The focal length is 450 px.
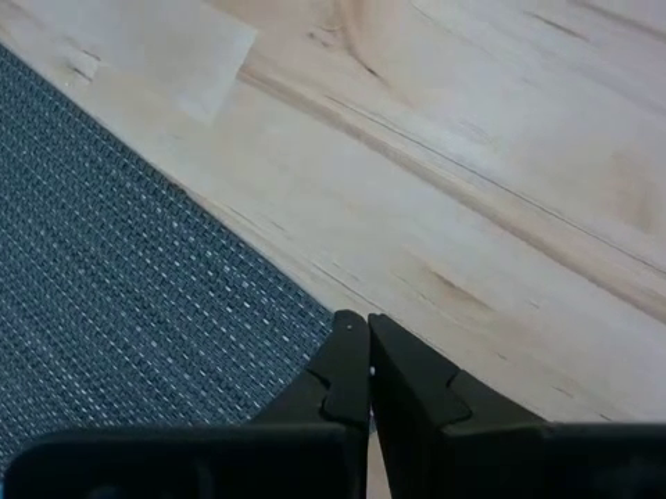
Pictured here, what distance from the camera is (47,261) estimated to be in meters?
0.211

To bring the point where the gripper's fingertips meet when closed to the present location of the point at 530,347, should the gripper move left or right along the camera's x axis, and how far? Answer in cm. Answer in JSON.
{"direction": "right", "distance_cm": 5.4}

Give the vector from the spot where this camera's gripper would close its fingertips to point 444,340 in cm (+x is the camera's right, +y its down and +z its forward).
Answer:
(2.9, 1.1, 4.2)

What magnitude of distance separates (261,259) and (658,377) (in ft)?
0.440

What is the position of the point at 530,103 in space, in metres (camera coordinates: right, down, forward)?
(0.063, -0.047, 0.145)

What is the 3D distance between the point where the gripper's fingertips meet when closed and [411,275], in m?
0.051

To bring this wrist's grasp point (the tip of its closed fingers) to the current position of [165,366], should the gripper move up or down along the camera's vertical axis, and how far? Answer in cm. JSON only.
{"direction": "down", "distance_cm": 3.0}

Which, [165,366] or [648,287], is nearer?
[648,287]

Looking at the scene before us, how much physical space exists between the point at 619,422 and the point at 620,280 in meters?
0.044

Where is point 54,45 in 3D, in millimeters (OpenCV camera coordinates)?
(-135, -99, 214)

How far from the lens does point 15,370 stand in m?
0.217

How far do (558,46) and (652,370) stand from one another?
0.337ft

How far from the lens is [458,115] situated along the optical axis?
0.152 metres

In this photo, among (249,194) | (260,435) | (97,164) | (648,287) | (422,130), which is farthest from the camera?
(97,164)

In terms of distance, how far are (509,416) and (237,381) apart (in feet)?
0.441

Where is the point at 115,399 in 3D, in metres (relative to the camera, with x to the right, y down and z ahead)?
(-0.096, 0.067, 0.196)

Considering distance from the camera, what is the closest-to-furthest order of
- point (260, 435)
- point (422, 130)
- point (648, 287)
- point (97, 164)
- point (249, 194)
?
point (260, 435), point (648, 287), point (422, 130), point (249, 194), point (97, 164)

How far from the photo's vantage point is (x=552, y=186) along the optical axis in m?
0.142

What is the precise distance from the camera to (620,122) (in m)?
0.137

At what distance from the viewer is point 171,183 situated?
189mm

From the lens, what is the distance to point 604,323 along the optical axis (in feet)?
0.449

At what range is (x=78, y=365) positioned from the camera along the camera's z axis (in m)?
0.203

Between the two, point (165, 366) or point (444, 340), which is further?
point (165, 366)

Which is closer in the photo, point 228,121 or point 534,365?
point 534,365

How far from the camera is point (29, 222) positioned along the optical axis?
0.709ft

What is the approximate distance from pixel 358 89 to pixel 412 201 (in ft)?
0.150

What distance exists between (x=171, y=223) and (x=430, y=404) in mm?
153
